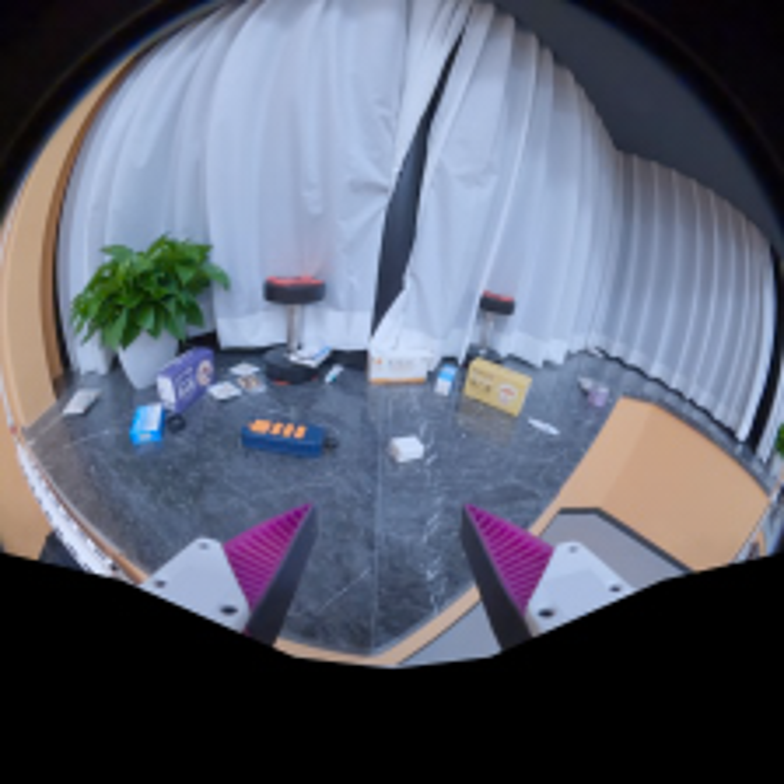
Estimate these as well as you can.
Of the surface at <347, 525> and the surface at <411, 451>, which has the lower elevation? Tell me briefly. It's the surface at <347, 525>.
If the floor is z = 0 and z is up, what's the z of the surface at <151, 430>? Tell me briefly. It's 28 millimetres up.
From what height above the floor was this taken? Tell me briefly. The camera is at 379 millimetres.
